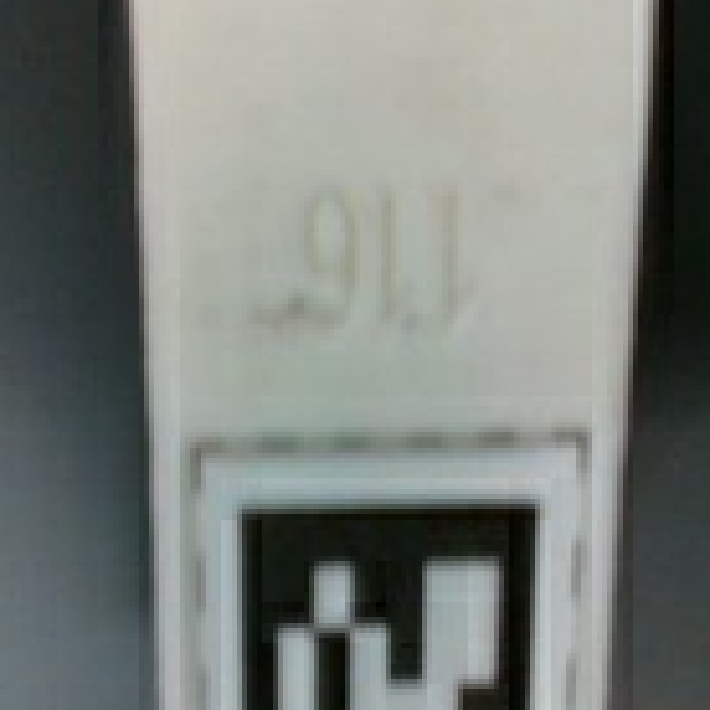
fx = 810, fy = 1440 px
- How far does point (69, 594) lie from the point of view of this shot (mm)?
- About 117 millimetres from the camera.
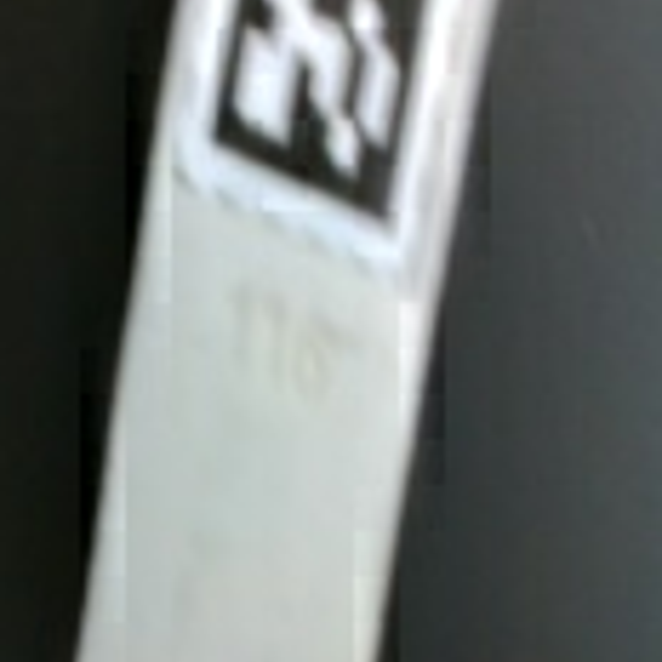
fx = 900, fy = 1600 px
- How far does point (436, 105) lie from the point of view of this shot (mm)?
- About 96 millimetres from the camera.
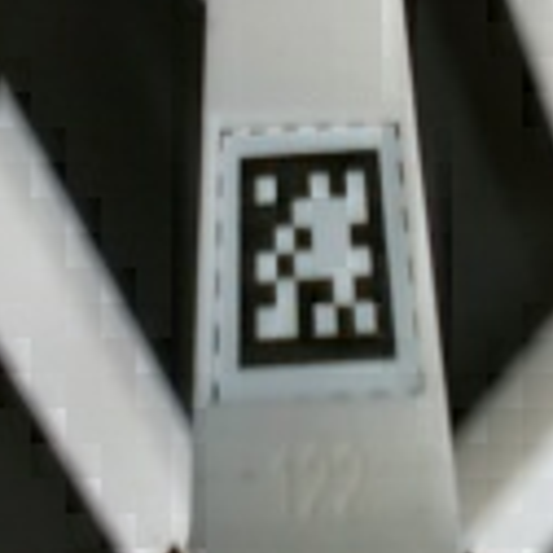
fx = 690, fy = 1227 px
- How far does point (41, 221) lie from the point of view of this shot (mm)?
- About 197 millimetres from the camera.
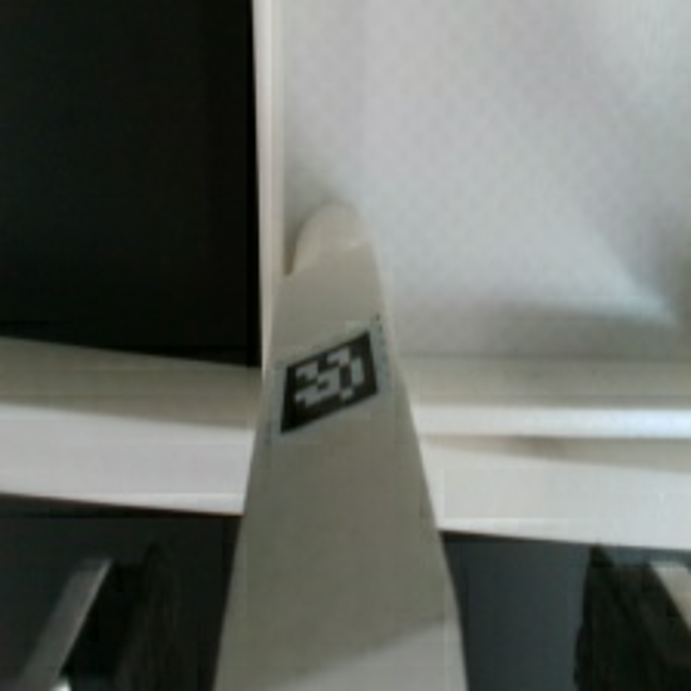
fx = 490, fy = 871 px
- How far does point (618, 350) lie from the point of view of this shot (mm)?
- About 208 millimetres from the camera.
